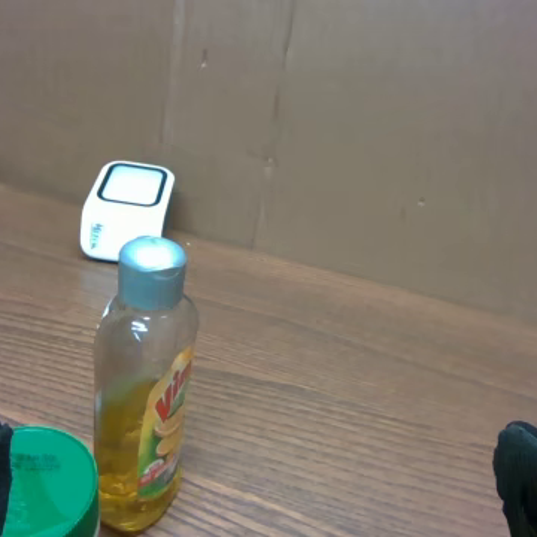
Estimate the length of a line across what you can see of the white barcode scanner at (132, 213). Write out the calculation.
True span ≈ 9.0 cm
Edge pixels: (85, 201), (163, 221)
Span in the image = √((163 - 85)² + (221 - 201)²) = 81 px
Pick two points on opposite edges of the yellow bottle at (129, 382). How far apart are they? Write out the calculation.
True span ≈ 4.4 cm
Edge pixels: (95, 379), (186, 389)
Span in the image = √((186 - 95)² + (389 - 379)²) = 92 px
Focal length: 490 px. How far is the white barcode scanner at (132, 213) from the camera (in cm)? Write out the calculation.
Depth = focal length · true span / span in the image = 490 · 9.0 / 81 = 54.4 cm
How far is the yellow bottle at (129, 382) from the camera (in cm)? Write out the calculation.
Depth = focal length · true span / span in the image = 490 · 4.4 / 92 = 23.4 cm
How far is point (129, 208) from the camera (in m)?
0.543
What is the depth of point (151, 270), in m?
0.215
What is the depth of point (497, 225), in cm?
56.8
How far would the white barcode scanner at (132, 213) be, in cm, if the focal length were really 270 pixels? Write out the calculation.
Depth = focal length · true span / span in the image = 270 · 9.0 / 81 = 30.0 cm
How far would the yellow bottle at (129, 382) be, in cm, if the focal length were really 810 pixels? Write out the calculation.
Depth = focal length · true span / span in the image = 810 · 4.4 / 92 = 38.7 cm
